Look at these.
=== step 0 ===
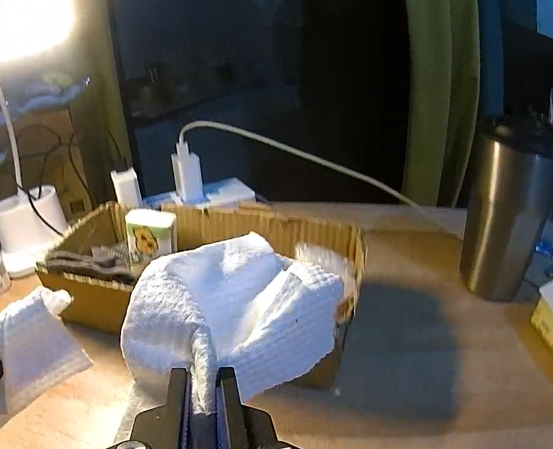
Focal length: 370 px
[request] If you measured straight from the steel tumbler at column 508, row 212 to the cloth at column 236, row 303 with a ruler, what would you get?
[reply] 10.8 inches
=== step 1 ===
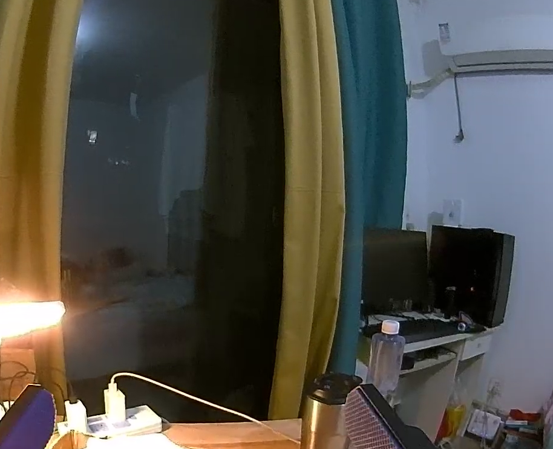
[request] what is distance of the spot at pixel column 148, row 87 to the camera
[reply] 40.9 inches
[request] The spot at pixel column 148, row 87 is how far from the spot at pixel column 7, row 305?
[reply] 34.1 inches
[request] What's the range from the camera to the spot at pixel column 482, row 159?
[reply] 75.5 inches
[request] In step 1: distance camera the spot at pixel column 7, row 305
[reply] 13.7 inches
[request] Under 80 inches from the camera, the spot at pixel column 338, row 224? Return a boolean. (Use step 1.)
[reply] true
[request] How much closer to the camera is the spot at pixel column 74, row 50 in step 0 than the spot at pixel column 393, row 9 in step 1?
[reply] 46.6 inches
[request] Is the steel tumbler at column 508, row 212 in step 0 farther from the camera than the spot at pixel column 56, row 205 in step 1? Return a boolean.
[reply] false
